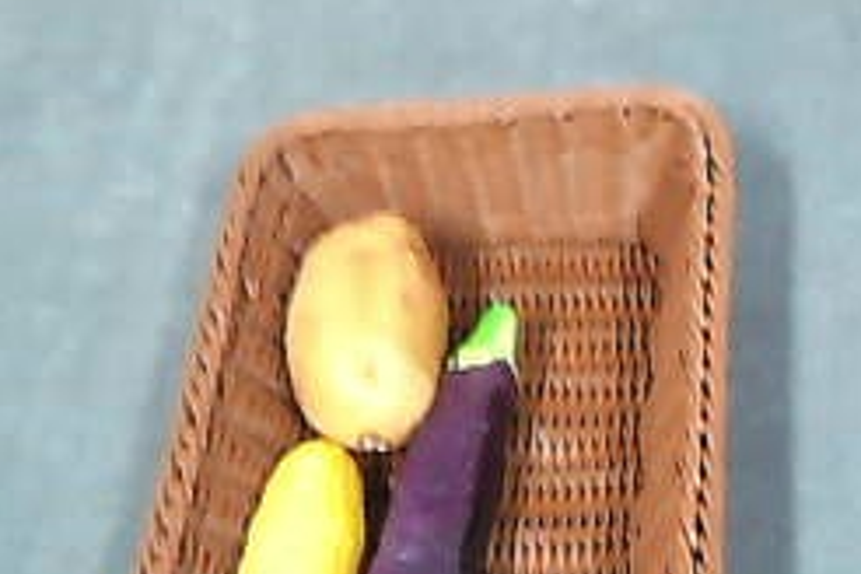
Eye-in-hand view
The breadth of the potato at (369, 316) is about 56mm.
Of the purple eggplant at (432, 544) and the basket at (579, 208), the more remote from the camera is the basket.
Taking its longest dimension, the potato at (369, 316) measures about 86mm.
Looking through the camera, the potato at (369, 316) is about 551mm away.
